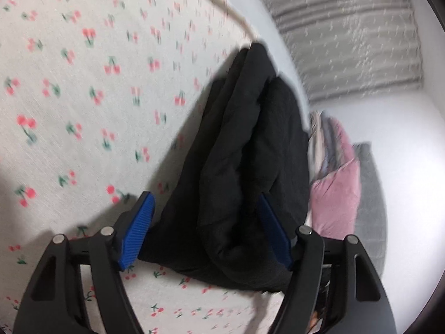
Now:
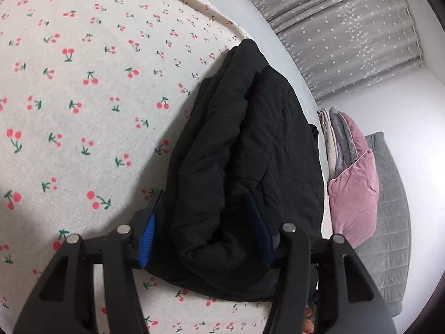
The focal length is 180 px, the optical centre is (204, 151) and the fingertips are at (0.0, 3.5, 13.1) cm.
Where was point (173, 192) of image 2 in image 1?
[193, 190]
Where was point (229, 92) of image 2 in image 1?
[245, 94]
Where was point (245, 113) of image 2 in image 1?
[257, 117]
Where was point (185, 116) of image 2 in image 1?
[199, 112]
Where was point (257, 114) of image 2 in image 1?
[270, 121]
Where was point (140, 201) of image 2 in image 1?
[155, 195]
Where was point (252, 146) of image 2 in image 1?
[266, 151]
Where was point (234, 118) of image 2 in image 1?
[249, 121]
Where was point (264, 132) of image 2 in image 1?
[275, 138]
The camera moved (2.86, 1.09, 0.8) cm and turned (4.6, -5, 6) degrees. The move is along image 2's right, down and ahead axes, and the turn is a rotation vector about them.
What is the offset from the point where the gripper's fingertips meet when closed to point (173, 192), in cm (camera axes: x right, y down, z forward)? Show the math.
Same point in image 1: (193, 190)
Lens distortion: small
Corrected for the turn = (193, 190) rotated by (-4.6, 5, -6) degrees = (214, 206)
Disparity in x = 214 - 173 = 41 px
Pixels from centre = 214 - 204 = 10 px
Depth = (focal length × move right - pixels from centre × move ahead) / disparity = (180 × 2.86 - 10 × 0.8) / 41 = (514.8 - 8) / 41 = 506.8 / 41 = 12.4 cm
Right of the camera = (x - centre x) × depth / focal length = (173 - 204) × 12.4 / 180 = -2.1 cm
Down from the camera = (y - centre y) × depth / focal length = (192 - 151) × 12.4 / 180 = 2.8 cm
From the fingertips = (right, down, depth) - fingertips = (-2.1, 2.8, 12.4) - (0.0, 3.5, 13.1) = (-2.1, -0.7, -0.7) cm
Between the fingers? maybe
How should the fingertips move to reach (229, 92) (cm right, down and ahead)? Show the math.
Same point in image 1: (245, 94)
Lens distortion: small
Corrected for the turn = (245, 94) rotated by (-4.6, 5, -6) degrees = (255, 104)
Disparity in x = 255 - 229 = 26 px
Pixels from centre = 255 - 204 = 51 px
Depth = (focal length × move right - pixels from centre × move ahead) / disparity = (180 × 2.86 - 51 × 0.8) / 26 = (514.8 - 40.8) / 26 = 474 / 26 = 18.2 cm
Right of the camera ≈ 2.6 cm
Down from the camera ≈ -6.2 cm
From the fingertips = (right, down, depth) - fingertips = (2.6, -6.2, 18.2) - (0.0, 3.5, 13.1) = (2.6, -9.7, 5.1) cm
Between the fingers? no
